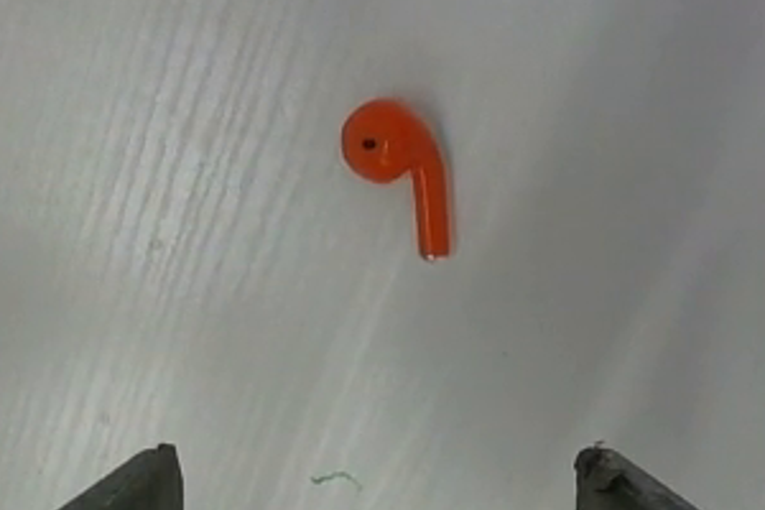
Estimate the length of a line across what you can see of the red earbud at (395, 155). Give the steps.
True size: about 2.7 cm
Opposite edges: (359, 111), (450, 221)
Size in pixels = sqrt((450 - 359)^2 + (221 - 111)^2) = 143 px
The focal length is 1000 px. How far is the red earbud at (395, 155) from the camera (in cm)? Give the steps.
Distance = focal length * true size / size in pixels = 1000 * 2.7 / 143 = 18.9 cm
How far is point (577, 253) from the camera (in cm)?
19.4
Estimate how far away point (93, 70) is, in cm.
19.8
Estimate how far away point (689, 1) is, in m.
0.18
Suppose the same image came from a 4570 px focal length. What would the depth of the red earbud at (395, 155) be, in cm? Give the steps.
Distance = focal length * true size / size in pixels = 4570 * 2.7 / 143 = 86.3 cm
